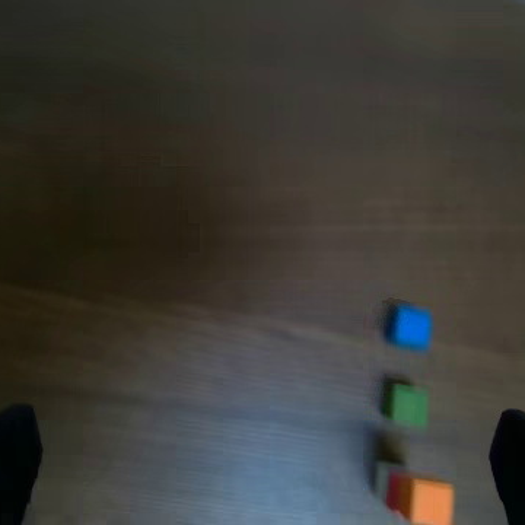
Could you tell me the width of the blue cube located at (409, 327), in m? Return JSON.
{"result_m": 0.035}
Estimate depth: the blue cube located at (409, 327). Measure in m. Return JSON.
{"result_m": 0.384}
